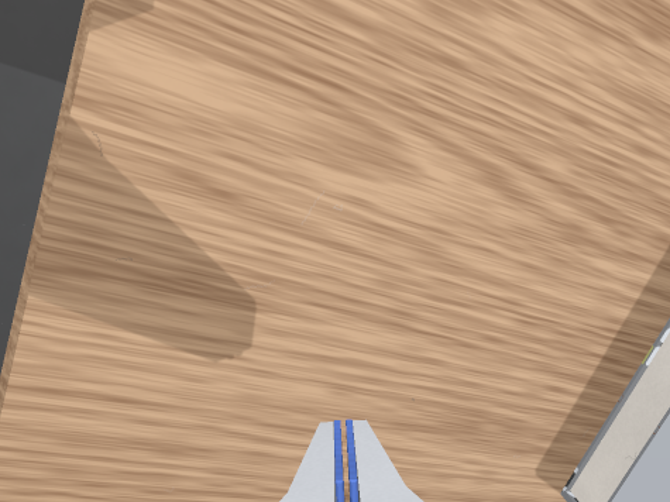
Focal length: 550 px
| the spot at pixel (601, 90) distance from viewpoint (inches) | 5.1 |
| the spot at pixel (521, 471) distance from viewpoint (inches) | 6.9 |
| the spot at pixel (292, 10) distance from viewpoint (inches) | 4.1 |
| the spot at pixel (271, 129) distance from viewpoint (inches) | 4.4 |
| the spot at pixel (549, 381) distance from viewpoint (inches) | 6.4 |
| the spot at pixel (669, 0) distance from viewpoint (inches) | 4.9 |
